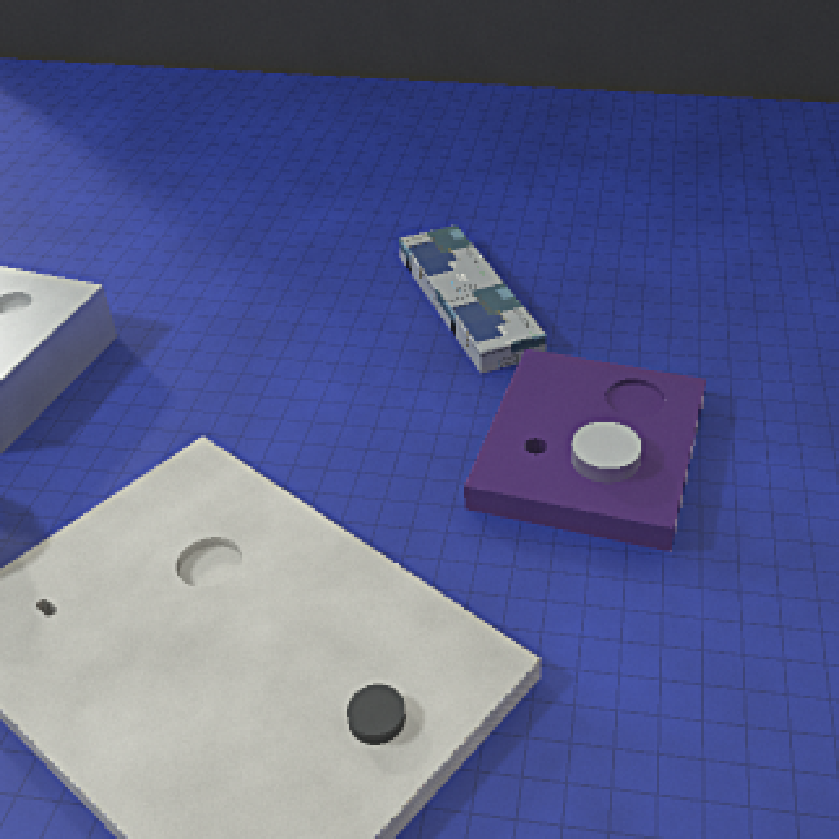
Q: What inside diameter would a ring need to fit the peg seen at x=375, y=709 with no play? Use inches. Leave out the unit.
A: 0.8
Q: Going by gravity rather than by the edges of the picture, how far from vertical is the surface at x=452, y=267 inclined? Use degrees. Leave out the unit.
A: 90
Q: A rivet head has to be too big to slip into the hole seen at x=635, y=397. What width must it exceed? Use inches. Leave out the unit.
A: 1.1
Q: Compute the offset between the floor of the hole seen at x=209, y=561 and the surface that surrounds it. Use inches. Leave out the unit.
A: 0.2
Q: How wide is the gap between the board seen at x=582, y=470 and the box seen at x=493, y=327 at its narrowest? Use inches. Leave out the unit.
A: 0.2
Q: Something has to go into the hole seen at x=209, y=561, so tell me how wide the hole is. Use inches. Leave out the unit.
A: 1.0
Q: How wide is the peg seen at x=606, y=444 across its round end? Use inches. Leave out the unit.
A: 1.2
